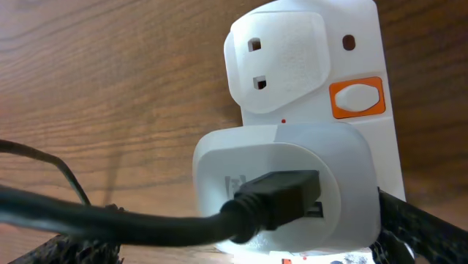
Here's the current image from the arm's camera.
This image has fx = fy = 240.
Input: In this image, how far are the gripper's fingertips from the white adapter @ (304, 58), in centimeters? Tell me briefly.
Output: It measures 7.4 cm.
